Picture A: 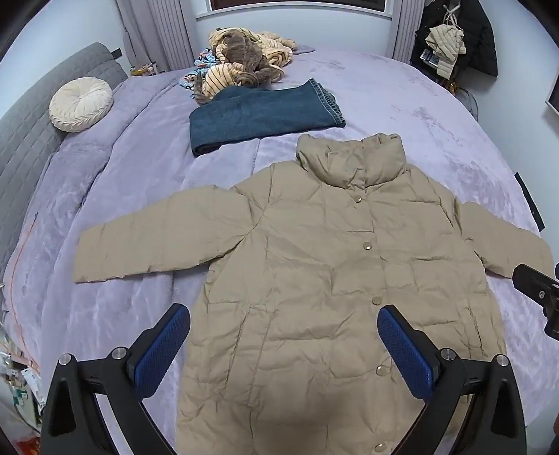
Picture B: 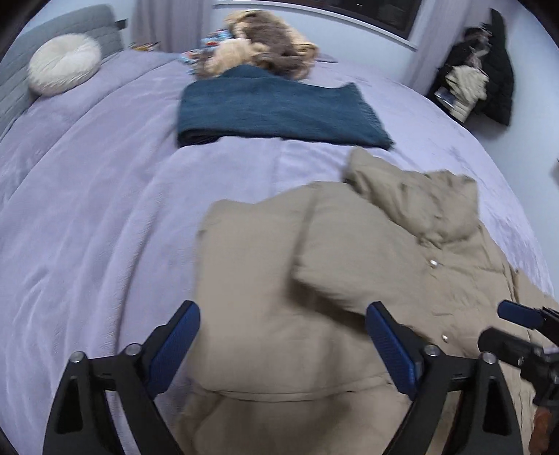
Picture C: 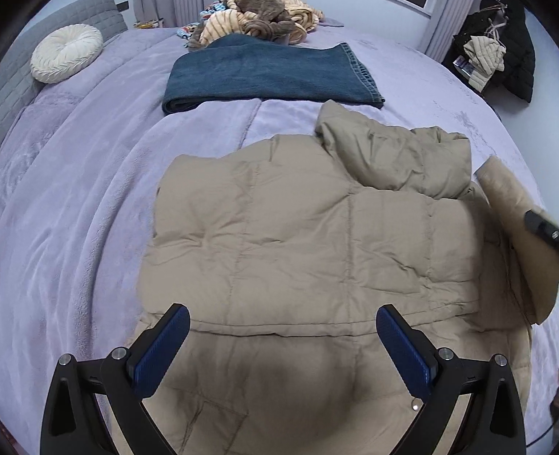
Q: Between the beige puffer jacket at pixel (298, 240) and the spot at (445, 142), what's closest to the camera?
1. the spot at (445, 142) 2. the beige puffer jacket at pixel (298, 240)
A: 2
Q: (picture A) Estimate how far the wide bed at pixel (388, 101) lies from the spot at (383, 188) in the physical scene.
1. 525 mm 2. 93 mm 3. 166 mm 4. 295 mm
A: 1
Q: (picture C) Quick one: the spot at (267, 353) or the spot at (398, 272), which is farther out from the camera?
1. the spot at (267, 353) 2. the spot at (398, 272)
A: 2
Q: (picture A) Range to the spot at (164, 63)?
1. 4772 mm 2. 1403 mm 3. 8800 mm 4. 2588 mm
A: 2
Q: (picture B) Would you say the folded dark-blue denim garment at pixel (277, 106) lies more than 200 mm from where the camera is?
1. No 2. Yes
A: 2
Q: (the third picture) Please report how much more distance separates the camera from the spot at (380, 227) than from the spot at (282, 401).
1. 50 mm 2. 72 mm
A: 2
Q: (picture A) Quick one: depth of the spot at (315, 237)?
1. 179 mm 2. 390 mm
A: 2
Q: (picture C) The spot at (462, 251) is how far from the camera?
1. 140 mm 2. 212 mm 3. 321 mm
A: 2
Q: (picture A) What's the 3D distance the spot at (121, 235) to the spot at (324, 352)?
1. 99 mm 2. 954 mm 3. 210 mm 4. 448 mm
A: 4
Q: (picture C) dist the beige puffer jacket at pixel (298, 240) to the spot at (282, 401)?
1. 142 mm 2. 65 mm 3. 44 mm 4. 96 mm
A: 1
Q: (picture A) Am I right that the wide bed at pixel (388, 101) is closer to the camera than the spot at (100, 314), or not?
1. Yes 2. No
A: 2
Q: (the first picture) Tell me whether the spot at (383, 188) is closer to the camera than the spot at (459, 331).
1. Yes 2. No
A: 2
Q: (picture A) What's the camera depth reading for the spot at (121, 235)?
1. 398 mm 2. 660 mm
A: 1
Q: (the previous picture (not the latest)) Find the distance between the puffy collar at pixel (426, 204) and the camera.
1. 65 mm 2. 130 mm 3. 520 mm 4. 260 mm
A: 4
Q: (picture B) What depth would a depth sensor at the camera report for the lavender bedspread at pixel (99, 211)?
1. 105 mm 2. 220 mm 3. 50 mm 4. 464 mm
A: 2
